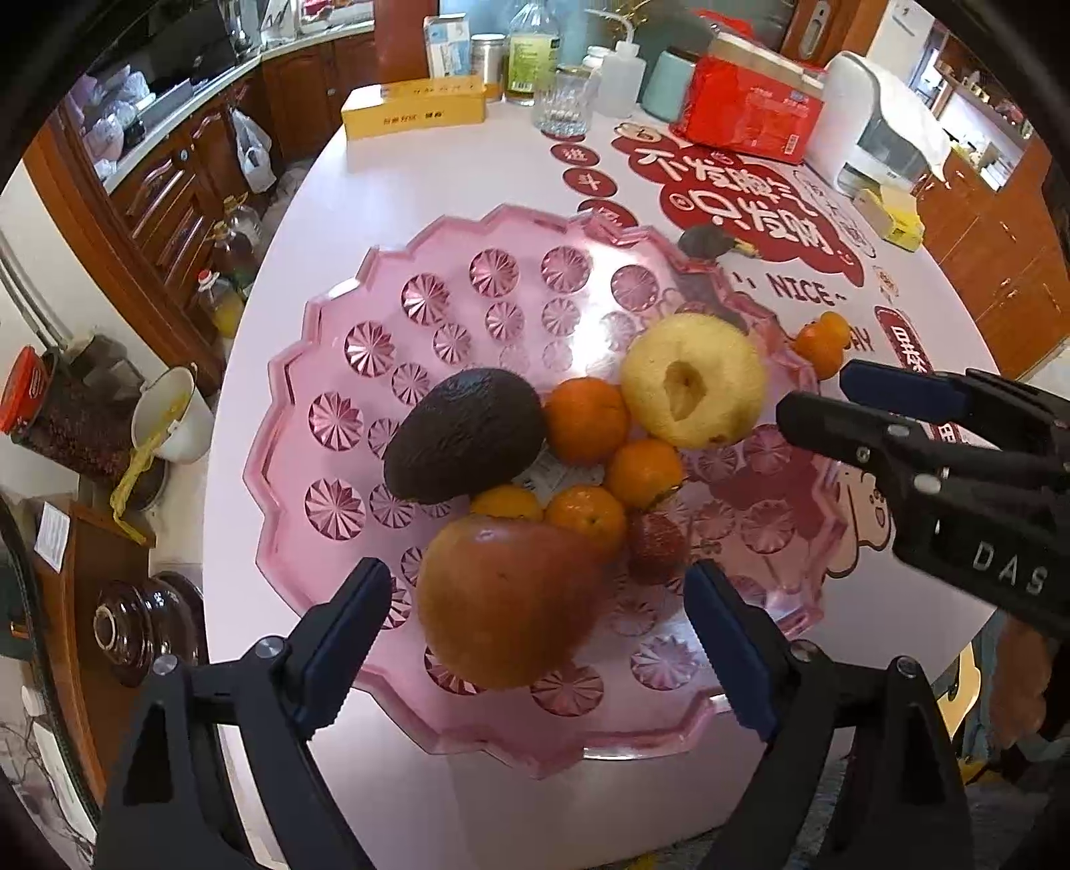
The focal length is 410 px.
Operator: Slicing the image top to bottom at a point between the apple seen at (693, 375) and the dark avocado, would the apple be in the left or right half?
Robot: right
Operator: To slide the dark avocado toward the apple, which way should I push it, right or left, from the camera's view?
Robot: right
